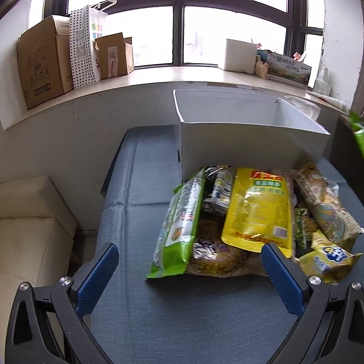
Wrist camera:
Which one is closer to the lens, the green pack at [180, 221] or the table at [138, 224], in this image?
the green pack
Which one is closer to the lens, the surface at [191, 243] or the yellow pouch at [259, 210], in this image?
the surface at [191, 243]
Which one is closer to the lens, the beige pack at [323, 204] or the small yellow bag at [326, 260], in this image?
the small yellow bag
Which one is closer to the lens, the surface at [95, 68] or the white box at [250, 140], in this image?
the white box at [250, 140]
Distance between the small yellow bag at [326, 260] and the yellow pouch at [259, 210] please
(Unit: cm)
roughly 10.7 cm
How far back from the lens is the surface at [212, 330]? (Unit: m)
roughly 0.134 m
